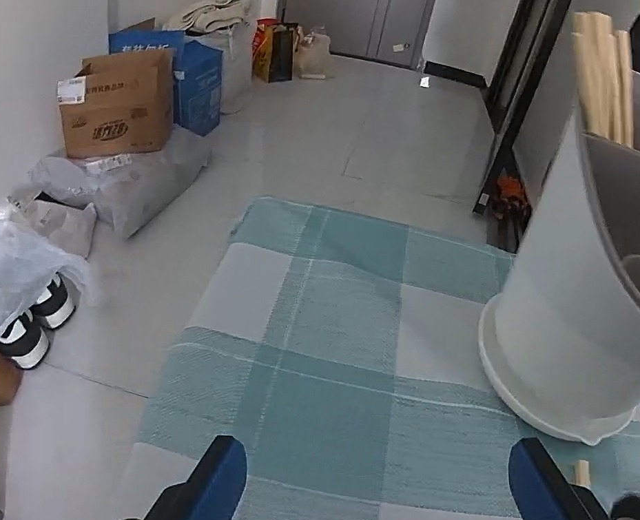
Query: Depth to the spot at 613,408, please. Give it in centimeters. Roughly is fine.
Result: 16 centimeters.
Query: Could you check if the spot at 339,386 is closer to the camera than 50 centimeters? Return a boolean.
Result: True
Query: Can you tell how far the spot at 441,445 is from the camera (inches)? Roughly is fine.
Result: 7 inches.
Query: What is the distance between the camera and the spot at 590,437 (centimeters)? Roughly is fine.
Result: 17 centimeters.
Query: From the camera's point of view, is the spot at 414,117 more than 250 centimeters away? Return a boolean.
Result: False
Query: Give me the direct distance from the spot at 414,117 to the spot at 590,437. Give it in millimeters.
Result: 1623 millimeters.
